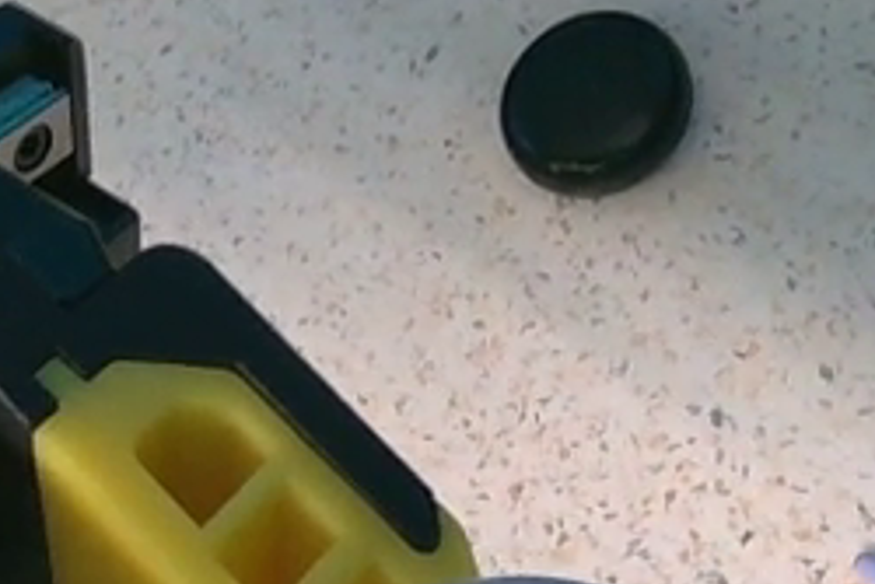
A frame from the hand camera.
Q: How wide is the round black case at pixel (596,103), for grasping purposes (mm)? Roughly is fine.
A: 47
Q: Checking: how far is the round black case at pixel (596,103) from my camera right now (mm)? Roughly is fine.
A: 342
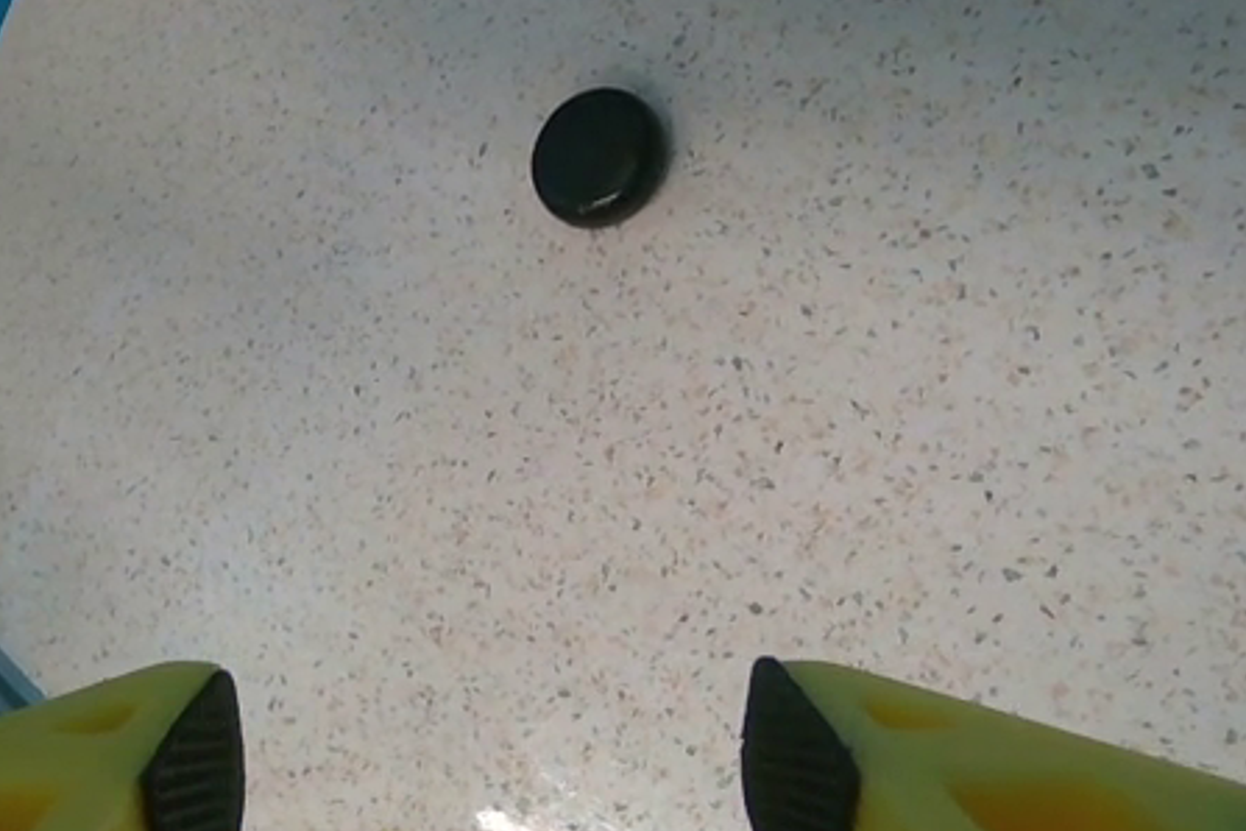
Q: How wide is the black round case at pixel (600,160), for grasping purposes (mm)? Roughly is fine.
A: 48
Q: Checking: how far is the black round case at pixel (600,160) from my camera right now (mm)? Roughly is fine.
A: 368
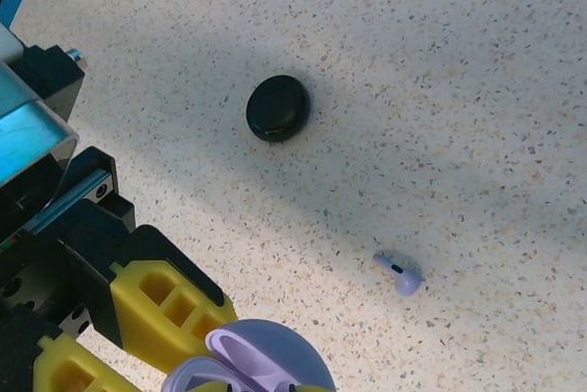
Q: Checking: how far is the round black case at pixel (278,108) from my camera right now (mm)? Roughly is fine.
A: 292
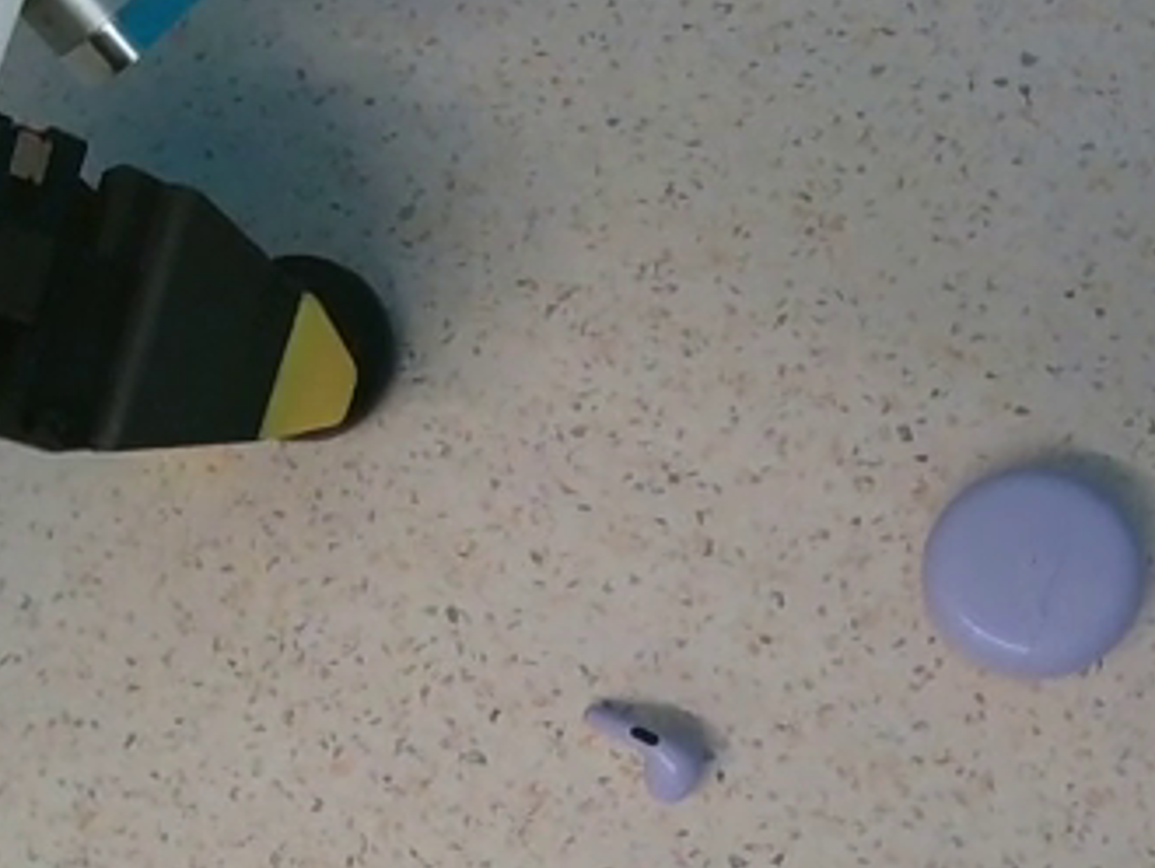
Q: Checking: how far is the shut lavender charging case at pixel (1034,561) from my camera right now (mm)? Roughly is fine.
A: 308
